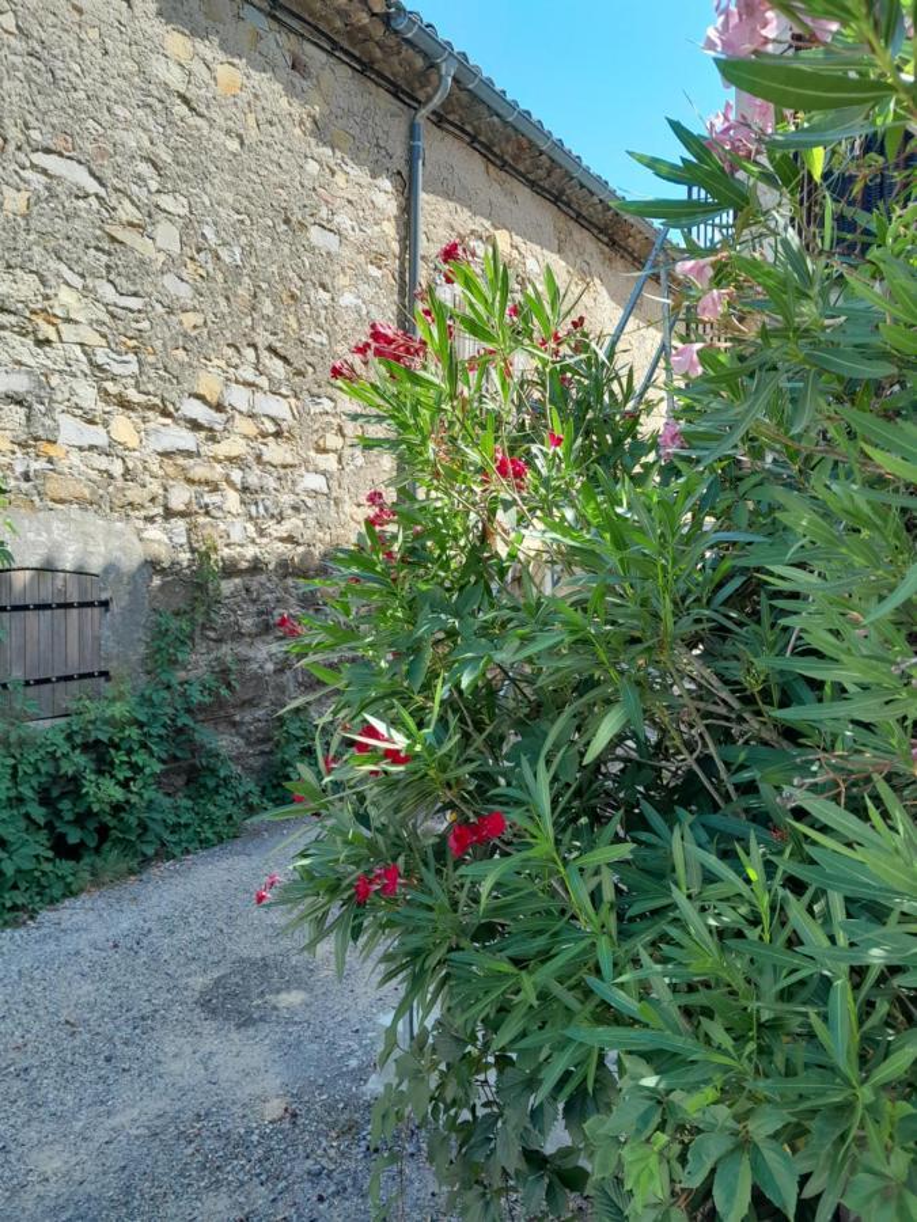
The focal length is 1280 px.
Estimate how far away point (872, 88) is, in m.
1.062
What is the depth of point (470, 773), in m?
1.586
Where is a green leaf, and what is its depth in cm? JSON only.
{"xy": [802, 84], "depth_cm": 106.4}
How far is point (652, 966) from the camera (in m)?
1.269
